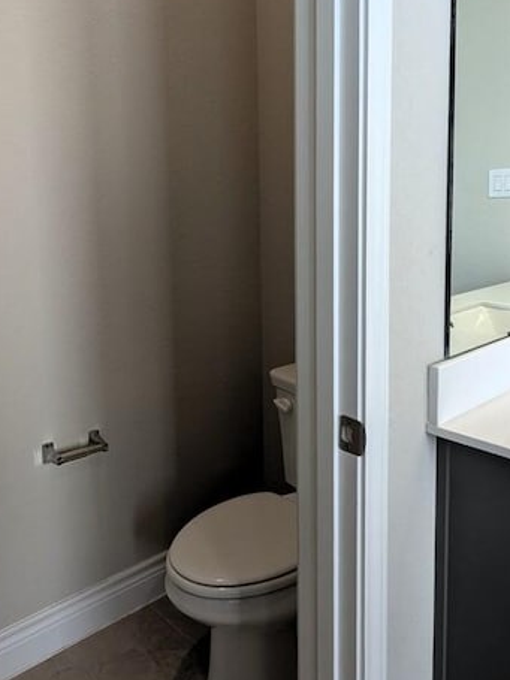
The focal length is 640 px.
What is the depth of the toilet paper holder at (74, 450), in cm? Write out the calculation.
Edges: (40, 459), (107, 441)
Physical size ~ 18.8 cm
Size in pixels = sqrt((107 - 40)**2 + (459 - 441)**2) = 69 px
Distance = focal length * physical size / size in pixels = 640 * 18.8 / 69 = 174.4 cm
